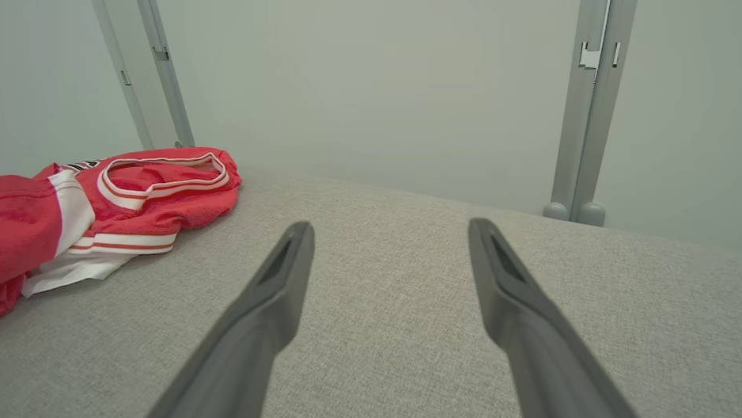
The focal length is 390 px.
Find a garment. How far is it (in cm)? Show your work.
Location: (54, 226)
Edge pixels: (18, 175), (64, 285)
Size in the image = √((64 − 18)² + (285 − 175)²) = 119 px
Actual size ≈ 9.6 cm
Distance from the camera = focal length × actual size ÷ size in the image = 390 × 9.6 ÷ 119 = 31.5 cm
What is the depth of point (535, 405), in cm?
6.5
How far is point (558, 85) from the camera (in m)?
0.575
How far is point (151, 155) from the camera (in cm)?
46.6
